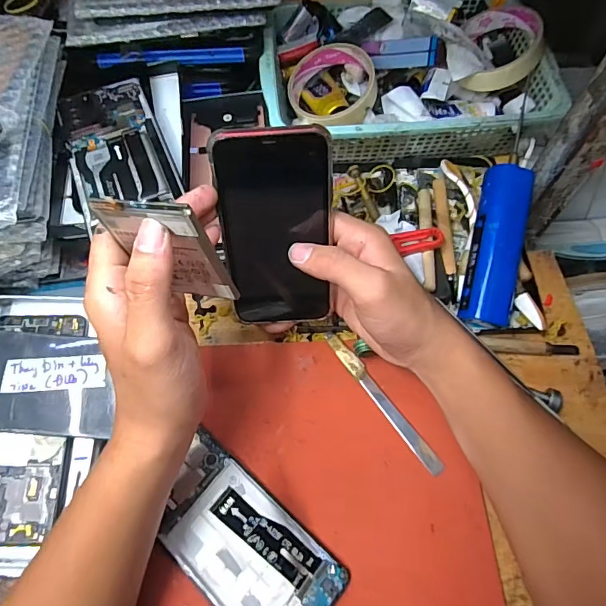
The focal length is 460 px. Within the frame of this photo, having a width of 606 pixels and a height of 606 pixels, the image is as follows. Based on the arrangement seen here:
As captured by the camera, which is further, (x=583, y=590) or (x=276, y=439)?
(x=276, y=439)

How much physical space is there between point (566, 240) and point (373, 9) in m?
0.337

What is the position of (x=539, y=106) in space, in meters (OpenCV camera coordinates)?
(0.221, -0.185, 0.421)

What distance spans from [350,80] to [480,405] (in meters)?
0.346

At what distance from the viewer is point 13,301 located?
366 millimetres

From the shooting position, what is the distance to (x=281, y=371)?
14.68 inches

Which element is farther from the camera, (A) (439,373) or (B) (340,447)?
(B) (340,447)

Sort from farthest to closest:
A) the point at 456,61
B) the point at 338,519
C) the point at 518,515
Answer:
the point at 456,61 → the point at 338,519 → the point at 518,515

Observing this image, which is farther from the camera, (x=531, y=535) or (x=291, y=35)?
(x=291, y=35)

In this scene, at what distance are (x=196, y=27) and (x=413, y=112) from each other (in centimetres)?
21.2

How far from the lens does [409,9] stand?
0.450m

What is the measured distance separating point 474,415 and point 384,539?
10.4cm

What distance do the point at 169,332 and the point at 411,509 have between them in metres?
0.216

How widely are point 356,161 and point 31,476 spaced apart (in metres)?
0.376

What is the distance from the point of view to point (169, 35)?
37.8 centimetres

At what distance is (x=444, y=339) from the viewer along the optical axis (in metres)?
0.305

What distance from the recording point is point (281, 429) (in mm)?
355

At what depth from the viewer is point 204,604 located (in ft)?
1.015

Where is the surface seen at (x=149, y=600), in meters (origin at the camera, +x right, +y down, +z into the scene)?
(-0.100, 0.191, 0.310)

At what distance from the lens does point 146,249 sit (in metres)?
0.221

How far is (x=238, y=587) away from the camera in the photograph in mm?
310

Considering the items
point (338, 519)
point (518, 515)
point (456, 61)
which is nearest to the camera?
point (518, 515)

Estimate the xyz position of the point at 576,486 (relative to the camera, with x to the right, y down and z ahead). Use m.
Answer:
(0.155, 0.103, 0.275)
